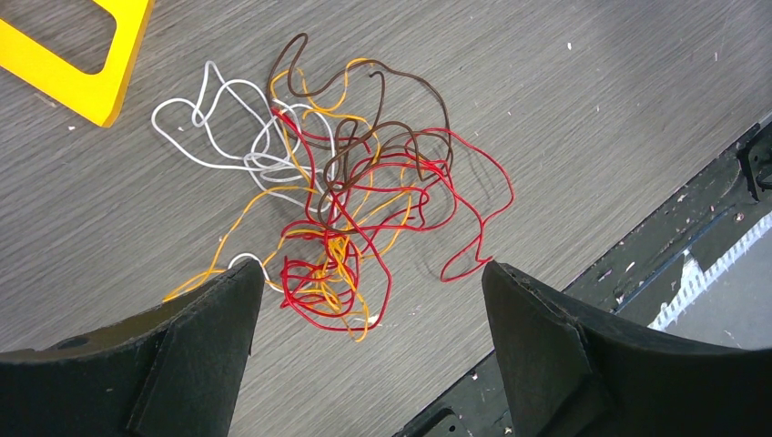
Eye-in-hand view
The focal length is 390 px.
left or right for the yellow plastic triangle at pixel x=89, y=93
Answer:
left
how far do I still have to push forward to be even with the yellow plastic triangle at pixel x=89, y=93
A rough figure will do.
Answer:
around 10 centimetres
